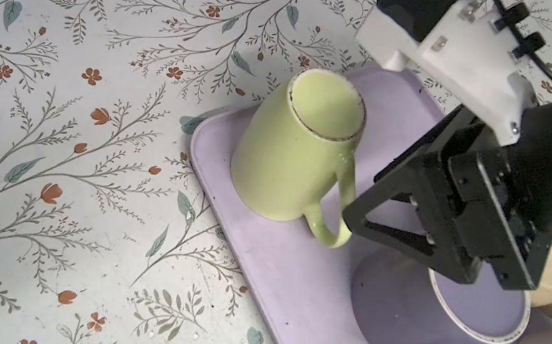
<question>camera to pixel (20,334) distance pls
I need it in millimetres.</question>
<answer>About 260 millimeters from the camera.</answer>
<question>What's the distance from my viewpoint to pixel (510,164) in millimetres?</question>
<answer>It's about 210 millimeters away.</answer>
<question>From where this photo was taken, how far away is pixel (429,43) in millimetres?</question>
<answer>Estimated at 210 millimeters.</answer>
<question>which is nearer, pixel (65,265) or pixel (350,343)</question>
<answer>Pixel (65,265) is the nearer one.</answer>
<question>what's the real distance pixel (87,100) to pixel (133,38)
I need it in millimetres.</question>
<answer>Best guess: 80 millimeters.</answer>
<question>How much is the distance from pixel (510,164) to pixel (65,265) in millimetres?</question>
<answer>Estimated: 277 millimeters.</answer>
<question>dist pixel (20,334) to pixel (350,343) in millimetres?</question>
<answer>Looks like 234 millimeters.</answer>
